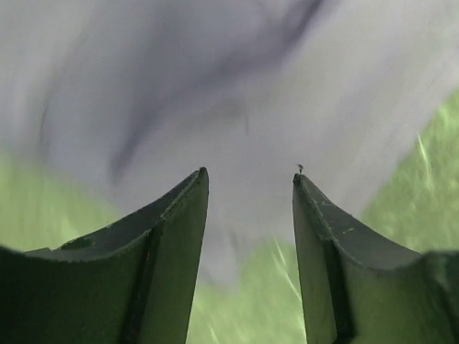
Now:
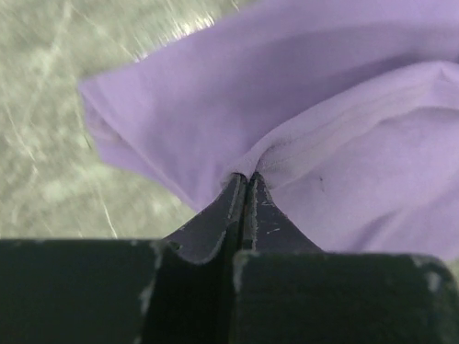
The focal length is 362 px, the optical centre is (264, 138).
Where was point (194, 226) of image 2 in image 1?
on the gripper
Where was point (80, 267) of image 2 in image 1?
on the gripper
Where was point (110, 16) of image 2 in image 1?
out of view
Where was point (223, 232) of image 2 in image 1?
on the gripper
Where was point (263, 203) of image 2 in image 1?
on the gripper
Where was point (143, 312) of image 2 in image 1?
on the gripper
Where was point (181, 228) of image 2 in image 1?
on the gripper
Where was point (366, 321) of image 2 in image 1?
on the gripper
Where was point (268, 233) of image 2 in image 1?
on the gripper
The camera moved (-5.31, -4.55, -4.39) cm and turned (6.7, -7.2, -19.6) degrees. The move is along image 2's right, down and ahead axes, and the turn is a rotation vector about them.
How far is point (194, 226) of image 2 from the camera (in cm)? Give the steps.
Match in image 1: it moves with the camera, so can't triangulate
Depth by eye: about 8.9 cm
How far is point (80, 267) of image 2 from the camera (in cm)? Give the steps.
Match in image 1: it moves with the camera, so can't triangulate
Depth by eye: about 3.2 cm
